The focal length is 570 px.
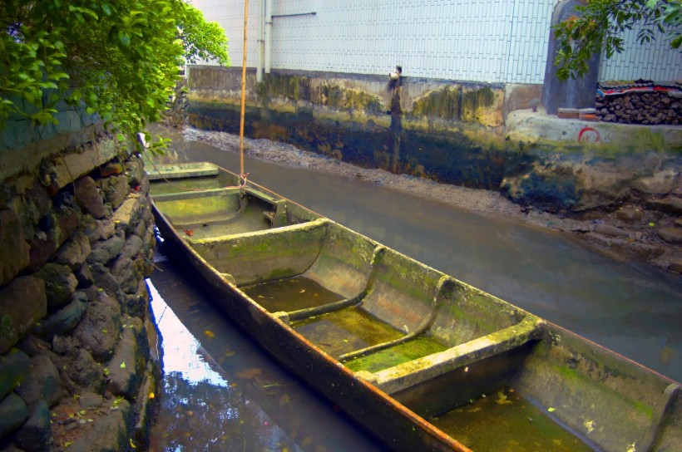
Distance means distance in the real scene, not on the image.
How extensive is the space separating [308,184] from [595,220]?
204 inches

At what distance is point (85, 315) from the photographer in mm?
3049

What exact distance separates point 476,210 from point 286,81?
6625 mm

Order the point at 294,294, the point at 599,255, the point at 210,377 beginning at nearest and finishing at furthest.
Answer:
the point at 210,377, the point at 294,294, the point at 599,255

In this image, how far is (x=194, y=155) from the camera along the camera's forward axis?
45.8 ft

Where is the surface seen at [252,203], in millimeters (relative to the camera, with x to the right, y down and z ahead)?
(-1212, -313, 7754)

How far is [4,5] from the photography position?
215 centimetres

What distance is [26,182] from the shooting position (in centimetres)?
254

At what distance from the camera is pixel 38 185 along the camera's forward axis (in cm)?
268

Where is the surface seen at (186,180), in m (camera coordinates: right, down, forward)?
(-2.32, -0.68, 8.52)

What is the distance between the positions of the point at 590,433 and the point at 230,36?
1488cm

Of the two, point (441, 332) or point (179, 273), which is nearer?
point (441, 332)

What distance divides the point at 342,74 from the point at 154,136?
560 centimetres

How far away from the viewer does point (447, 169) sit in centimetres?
993

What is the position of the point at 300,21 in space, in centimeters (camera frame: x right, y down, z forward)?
(-93, -470, 1300)

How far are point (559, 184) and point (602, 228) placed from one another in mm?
921

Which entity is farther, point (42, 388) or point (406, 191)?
point (406, 191)

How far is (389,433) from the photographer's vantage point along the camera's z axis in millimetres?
3535

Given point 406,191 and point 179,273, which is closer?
point 179,273

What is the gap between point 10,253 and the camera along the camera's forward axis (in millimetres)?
2262

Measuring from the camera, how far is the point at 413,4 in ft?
33.6

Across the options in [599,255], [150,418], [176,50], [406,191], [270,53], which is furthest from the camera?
[270,53]

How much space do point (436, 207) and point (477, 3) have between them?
335cm
